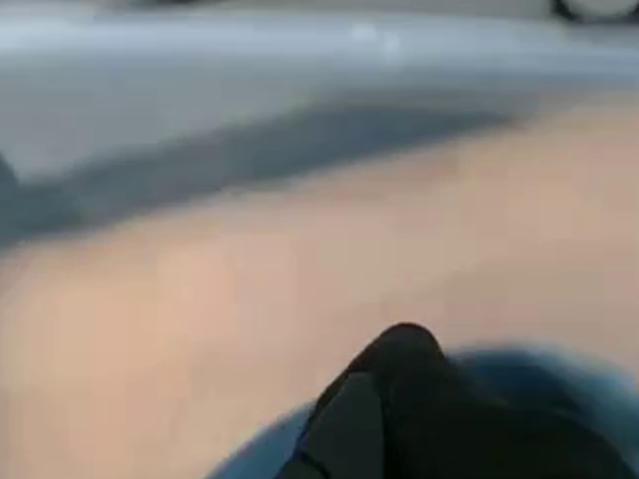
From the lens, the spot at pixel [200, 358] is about 0.255 m away.
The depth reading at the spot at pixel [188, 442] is 0.239 m.
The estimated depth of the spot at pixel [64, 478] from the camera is 0.238 m.
